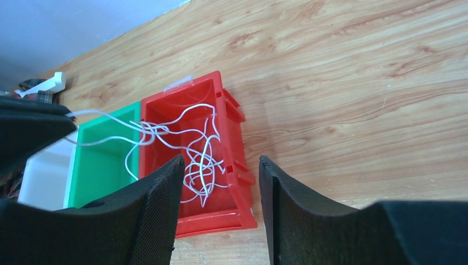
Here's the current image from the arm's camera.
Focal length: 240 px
Query: If the green rectangular bin seen at (101, 176) gets towed away from the middle of the image, which side goes first, right or left?
Result: left
Query: Compared with the right side of the image, does the left side show more or less of the green rectangular bin seen at (101, 176)?
Result: more
